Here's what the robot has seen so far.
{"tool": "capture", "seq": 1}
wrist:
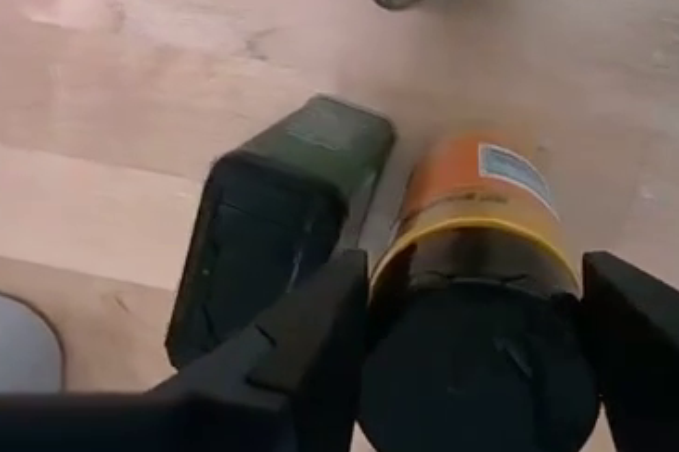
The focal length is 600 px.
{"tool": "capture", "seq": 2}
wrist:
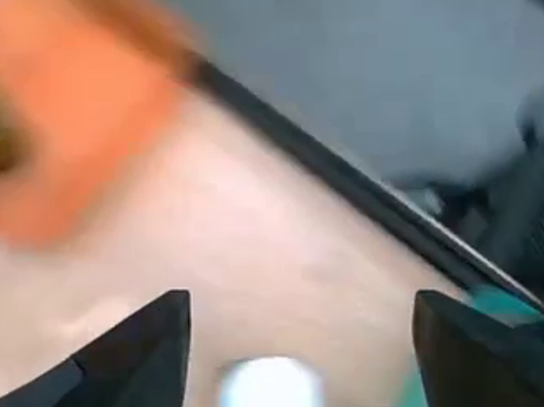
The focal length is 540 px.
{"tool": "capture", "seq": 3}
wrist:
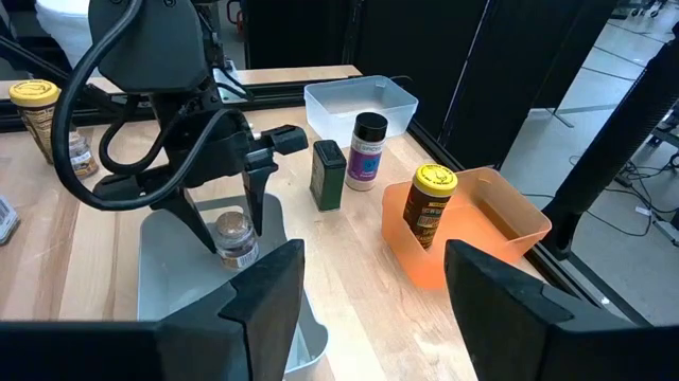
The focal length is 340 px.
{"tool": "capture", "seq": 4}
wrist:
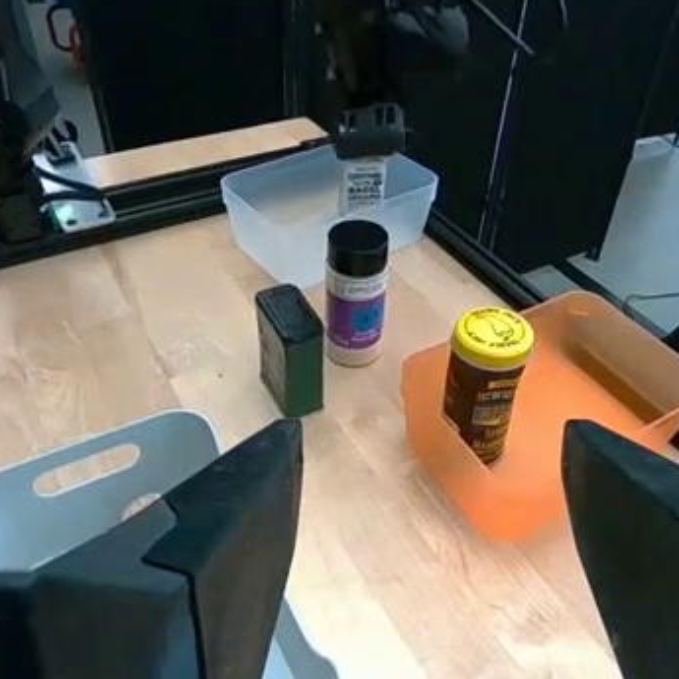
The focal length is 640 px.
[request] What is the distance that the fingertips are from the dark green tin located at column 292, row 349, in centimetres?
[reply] 32.1 cm
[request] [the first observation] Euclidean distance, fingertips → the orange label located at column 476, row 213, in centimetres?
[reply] 1.0 cm
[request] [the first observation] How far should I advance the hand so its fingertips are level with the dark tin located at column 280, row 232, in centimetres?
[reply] 1.9 cm
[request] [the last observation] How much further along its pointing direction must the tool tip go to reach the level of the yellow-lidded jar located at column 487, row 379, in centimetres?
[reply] 25.6 cm
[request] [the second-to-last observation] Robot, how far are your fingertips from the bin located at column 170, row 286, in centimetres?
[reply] 33.1 cm
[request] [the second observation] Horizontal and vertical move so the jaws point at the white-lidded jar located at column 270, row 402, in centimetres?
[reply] Left 0.1 cm and down 12.4 cm
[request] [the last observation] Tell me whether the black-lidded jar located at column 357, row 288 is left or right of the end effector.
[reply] Left
